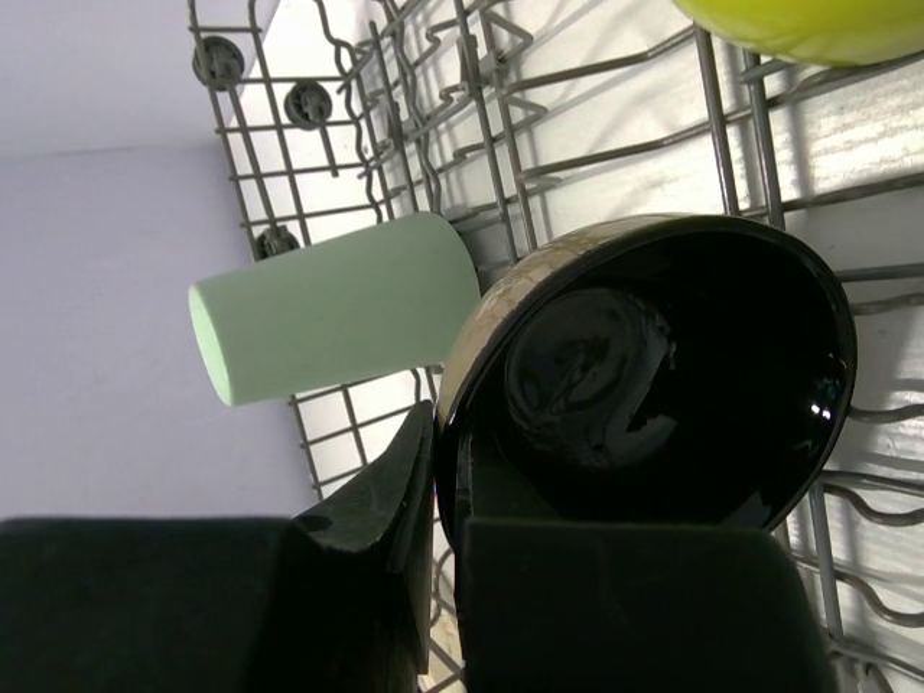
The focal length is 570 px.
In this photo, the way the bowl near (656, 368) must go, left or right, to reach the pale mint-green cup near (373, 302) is left.
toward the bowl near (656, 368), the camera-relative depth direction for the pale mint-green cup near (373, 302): closer
